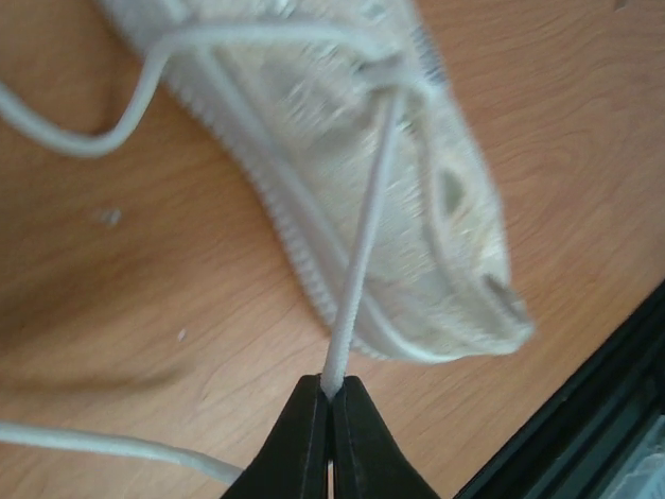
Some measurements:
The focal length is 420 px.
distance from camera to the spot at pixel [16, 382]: 13 centimeters
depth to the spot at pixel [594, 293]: 29 centimeters
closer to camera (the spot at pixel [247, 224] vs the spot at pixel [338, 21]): The spot at pixel [338, 21]
